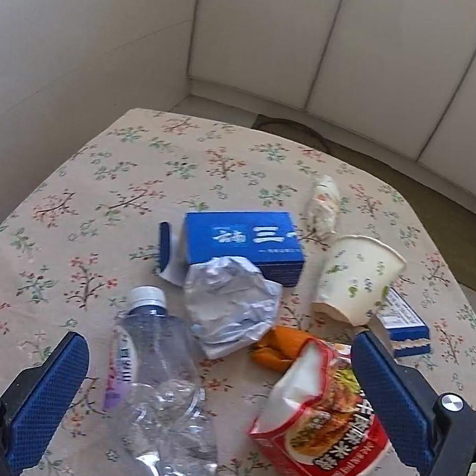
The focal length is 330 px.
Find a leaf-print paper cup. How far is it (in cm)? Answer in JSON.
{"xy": [359, 269], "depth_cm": 27.5}
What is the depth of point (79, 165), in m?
0.377
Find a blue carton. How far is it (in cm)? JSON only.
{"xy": [263, 238], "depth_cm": 29.4}
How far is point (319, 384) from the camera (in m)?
0.194
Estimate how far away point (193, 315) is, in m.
0.236
